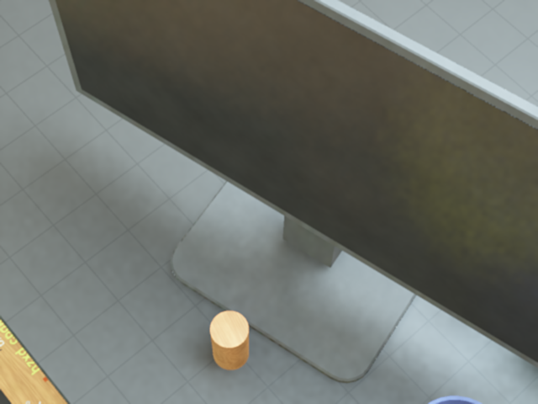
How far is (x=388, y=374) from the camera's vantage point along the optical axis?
90.8 cm

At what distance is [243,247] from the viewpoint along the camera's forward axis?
95.1cm

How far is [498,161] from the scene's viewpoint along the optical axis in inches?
24.07

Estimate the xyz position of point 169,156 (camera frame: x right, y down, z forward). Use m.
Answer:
(-0.102, -0.047, 1.005)

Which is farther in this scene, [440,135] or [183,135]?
[183,135]

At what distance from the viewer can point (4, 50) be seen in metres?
1.06

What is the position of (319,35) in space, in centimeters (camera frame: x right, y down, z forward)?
(3.2, -10.5, 61.8)

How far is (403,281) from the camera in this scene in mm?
842

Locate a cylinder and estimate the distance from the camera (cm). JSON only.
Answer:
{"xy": [229, 340], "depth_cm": 84.9}

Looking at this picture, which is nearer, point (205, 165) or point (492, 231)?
point (492, 231)

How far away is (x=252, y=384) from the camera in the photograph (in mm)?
902

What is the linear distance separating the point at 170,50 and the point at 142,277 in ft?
0.90

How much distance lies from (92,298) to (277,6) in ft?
1.39

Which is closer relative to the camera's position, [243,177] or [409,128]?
[409,128]

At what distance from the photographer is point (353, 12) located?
23.09 inches

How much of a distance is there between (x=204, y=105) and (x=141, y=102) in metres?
0.09

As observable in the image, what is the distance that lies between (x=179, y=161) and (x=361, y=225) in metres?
0.27

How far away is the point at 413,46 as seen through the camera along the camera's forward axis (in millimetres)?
576
